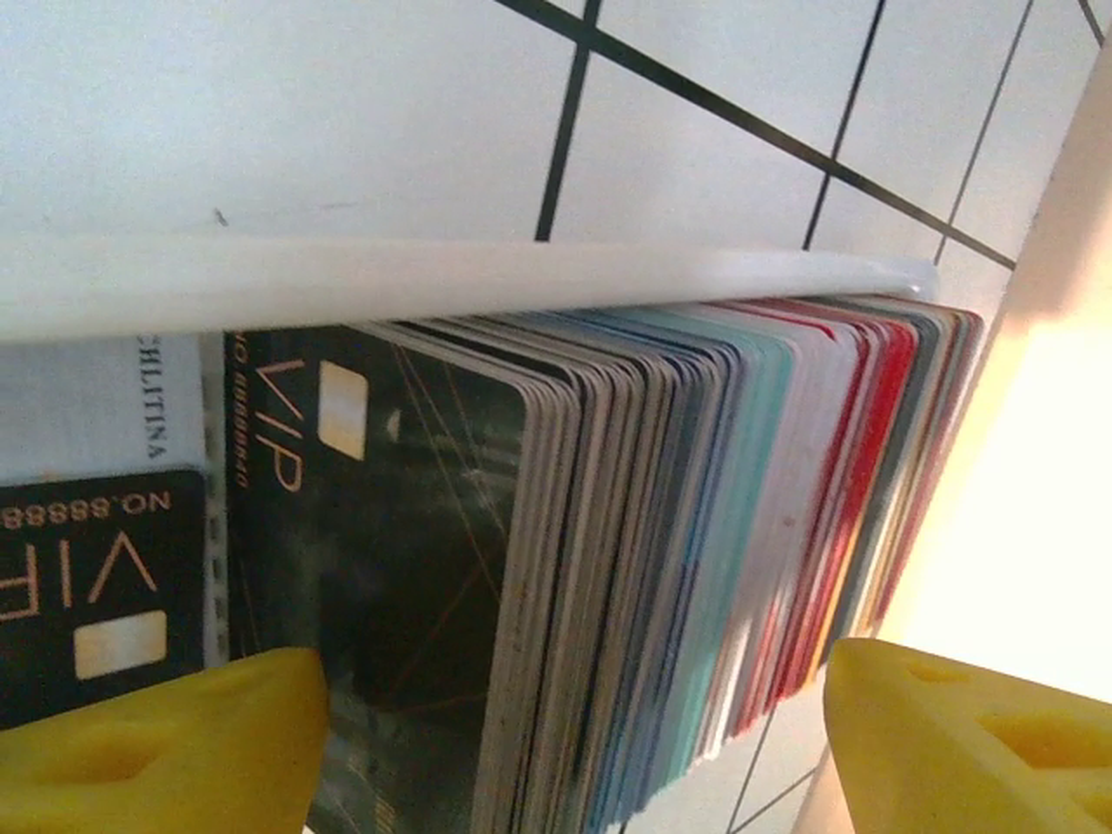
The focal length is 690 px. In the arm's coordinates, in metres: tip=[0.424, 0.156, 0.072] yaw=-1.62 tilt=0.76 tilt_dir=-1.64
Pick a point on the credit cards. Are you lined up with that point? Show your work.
Credit cards: at (695, 522)
Where the gripper would land if lowered straight down: (570, 677)
Gap right in the image ≈ 0.022 m
Gap up in the image ≈ 0.017 m
Image right, in the arm's axes = (cos(yaw), sin(yaw)) = (cos(-1.62), sin(-1.62)) = (-0.049, -0.999)
Image up, in the arm's axes = (-sin(yaw), cos(yaw)) = (0.999, -0.049)
Move = gap right × image right + gap up × image up = 0.022 × (-0.049, -0.999) + 0.017 × (0.999, -0.049) = (0.016, -0.023) m
Goal = tip + move = (0.424, 0.156) + (0.016, -0.023) = (0.440, 0.133) m
Distance to move = √(0.016² + (-0.023)²) = 0.028 m
Lined up (within 0.02 m)? 0.028 ≥ 0.02, so no
